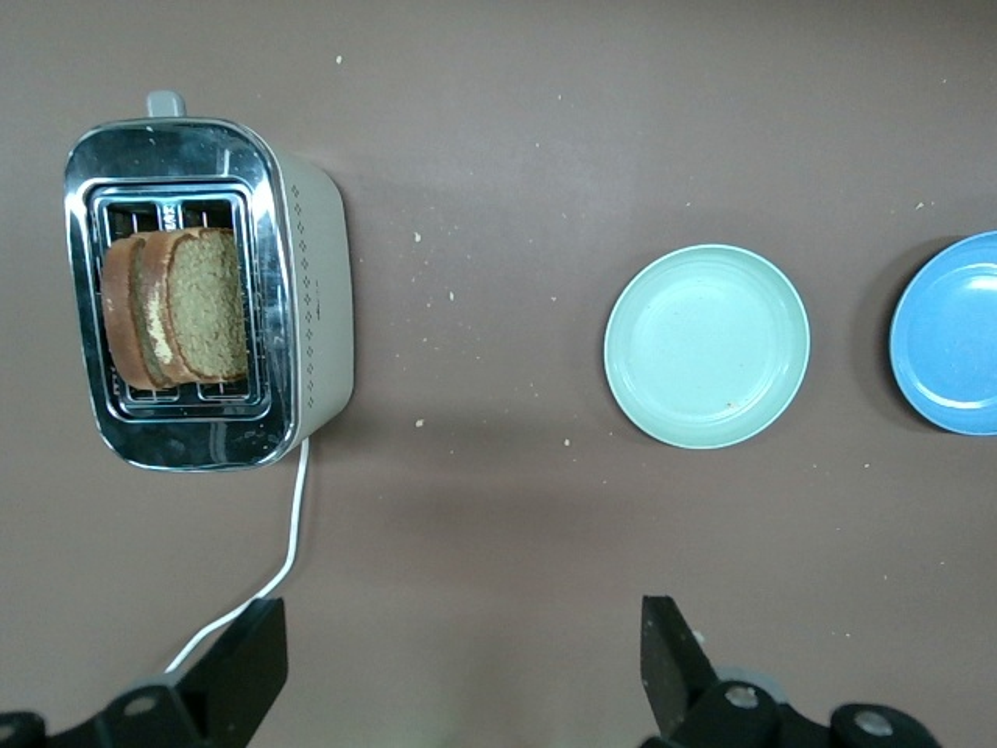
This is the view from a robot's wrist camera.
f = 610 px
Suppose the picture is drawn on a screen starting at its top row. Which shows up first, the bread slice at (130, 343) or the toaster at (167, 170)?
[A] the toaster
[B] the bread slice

A

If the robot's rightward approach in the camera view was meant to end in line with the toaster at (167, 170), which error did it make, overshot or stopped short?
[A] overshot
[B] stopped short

A

